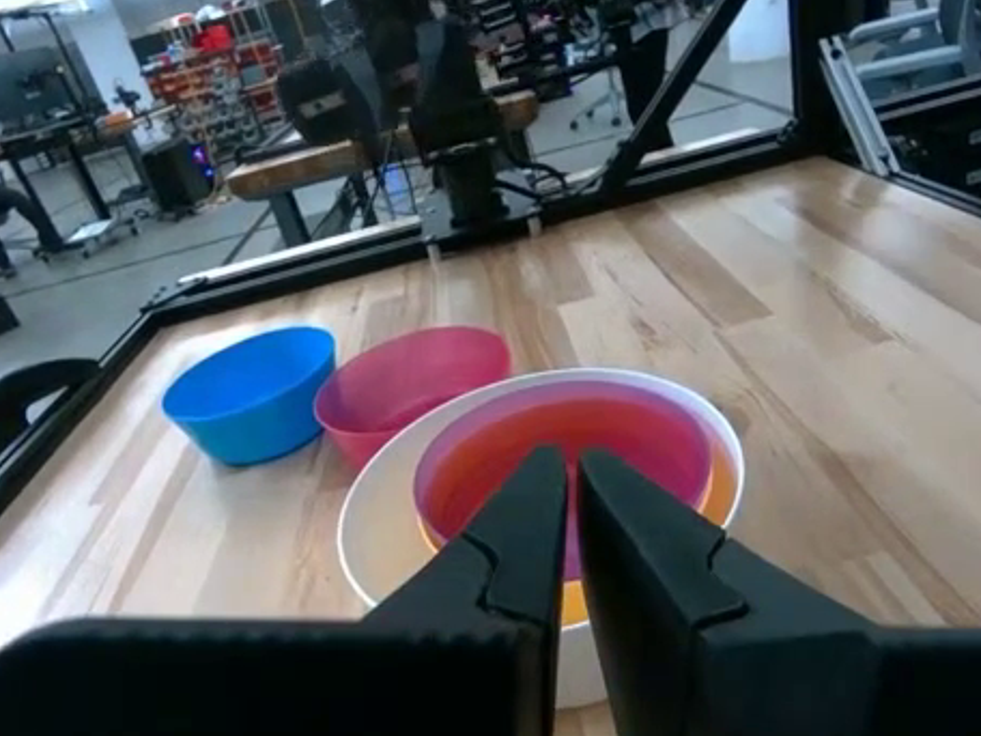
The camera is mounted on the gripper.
How far must I push the gripper forward so the fingertips line up with the yellow bowl @ [728, 485]? No need to be exact. -> 12 centimeters
What's the horizontal offset of the yellow bowl @ [728, 485] from the tool tip in this view? No need to be exact. -> right: 7 centimeters
